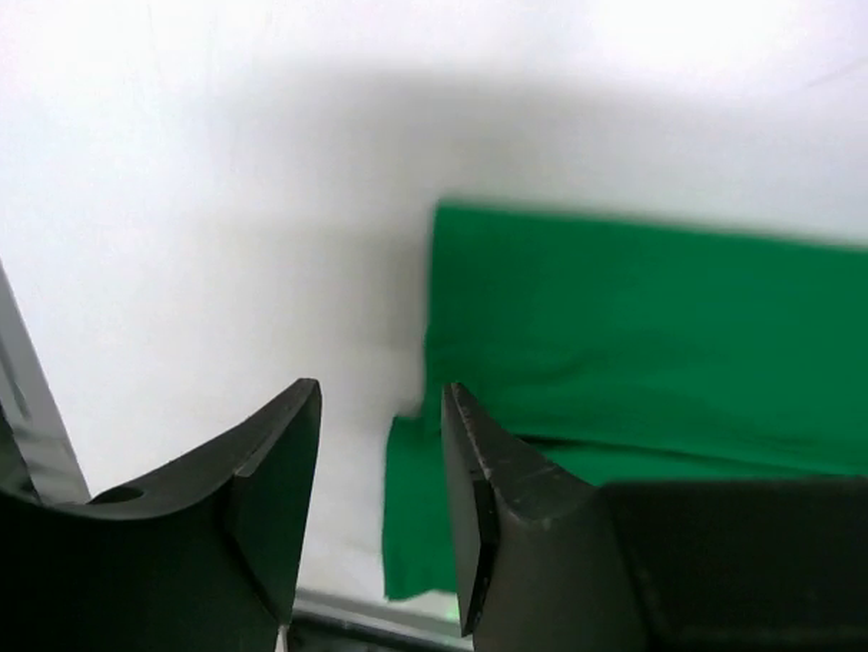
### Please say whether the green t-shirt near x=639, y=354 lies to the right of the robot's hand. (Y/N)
Y

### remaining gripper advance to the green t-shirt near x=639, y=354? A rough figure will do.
roughly 4 centimeters

